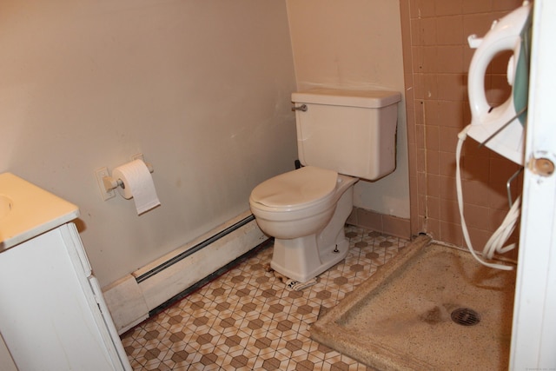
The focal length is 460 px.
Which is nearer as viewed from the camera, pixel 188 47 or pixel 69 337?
pixel 69 337

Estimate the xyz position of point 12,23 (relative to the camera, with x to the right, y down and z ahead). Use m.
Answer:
(-0.89, -0.55, 1.56)

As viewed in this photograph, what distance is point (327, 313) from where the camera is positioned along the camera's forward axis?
73.8 inches

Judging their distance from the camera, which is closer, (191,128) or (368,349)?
(368,349)

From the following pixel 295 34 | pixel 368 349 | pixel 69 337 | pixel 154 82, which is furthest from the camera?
pixel 295 34

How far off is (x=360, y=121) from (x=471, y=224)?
0.69 m

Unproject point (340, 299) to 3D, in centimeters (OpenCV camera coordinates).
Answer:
(27, 50, 202)

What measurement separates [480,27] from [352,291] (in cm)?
118

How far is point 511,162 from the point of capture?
1.88 meters

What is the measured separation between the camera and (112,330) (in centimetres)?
133

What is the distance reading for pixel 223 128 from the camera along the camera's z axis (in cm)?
227

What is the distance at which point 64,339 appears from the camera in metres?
1.23

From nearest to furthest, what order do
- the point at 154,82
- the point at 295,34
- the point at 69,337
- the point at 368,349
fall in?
the point at 69,337, the point at 368,349, the point at 154,82, the point at 295,34

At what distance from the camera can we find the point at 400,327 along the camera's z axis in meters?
1.80

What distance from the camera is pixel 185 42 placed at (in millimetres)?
2055

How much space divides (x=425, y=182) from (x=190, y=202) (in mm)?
1120

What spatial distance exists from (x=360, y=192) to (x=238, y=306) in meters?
0.92

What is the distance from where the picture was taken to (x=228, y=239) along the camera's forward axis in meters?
2.33

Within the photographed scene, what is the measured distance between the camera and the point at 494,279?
1979mm

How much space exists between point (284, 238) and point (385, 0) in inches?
44.6

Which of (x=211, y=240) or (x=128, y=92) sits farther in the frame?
(x=211, y=240)

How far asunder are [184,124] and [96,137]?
412 mm

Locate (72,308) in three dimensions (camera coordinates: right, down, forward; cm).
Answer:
(-54, 33, 123)
